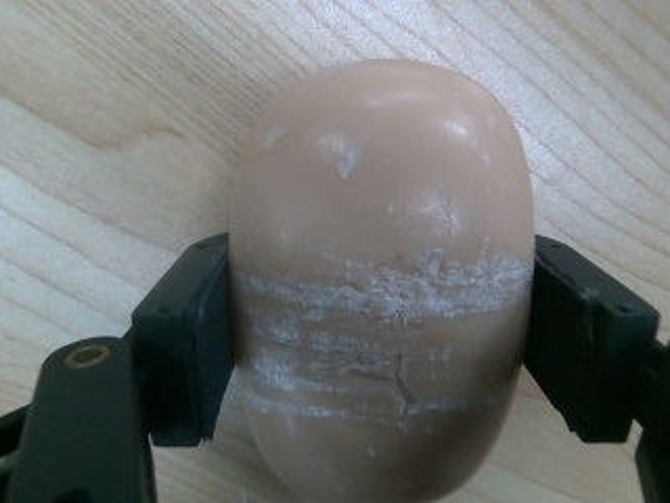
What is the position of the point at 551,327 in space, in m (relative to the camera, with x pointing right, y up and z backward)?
(0.038, -0.013, -0.078)

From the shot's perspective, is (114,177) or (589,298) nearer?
(589,298)

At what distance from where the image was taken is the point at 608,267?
105mm

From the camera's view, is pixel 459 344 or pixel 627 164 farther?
pixel 627 164

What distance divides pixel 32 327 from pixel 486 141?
4.32 inches

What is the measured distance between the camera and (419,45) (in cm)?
9.3

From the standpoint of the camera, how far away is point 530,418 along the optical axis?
117 millimetres

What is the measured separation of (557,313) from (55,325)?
0.110m

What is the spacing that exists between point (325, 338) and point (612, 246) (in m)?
0.076

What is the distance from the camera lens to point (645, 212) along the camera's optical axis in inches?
4.01

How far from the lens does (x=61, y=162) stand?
0.100 meters

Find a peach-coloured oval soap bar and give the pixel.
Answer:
[382, 210]

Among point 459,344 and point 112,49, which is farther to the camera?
point 112,49

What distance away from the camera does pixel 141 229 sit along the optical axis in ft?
0.340

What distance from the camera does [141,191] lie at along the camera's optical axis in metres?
0.101

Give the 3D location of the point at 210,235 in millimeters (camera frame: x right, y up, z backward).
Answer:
(-28, 4, -104)

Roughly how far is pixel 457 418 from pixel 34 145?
3.99 inches

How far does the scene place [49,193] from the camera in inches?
4.00
